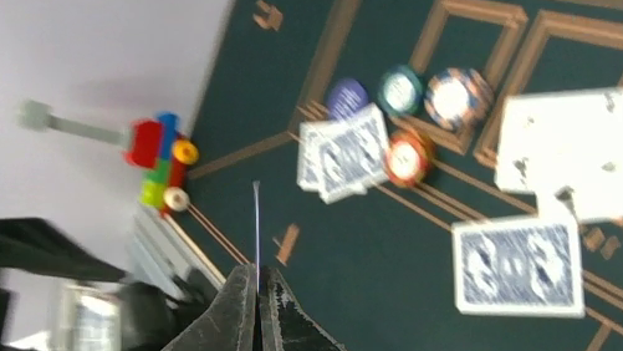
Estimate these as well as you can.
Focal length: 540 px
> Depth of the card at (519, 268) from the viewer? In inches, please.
14 inches, roughly.
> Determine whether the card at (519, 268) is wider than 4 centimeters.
Yes
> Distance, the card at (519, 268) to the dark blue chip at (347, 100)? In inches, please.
roughly 9 inches
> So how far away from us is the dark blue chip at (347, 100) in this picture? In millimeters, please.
It's 508 millimeters away.
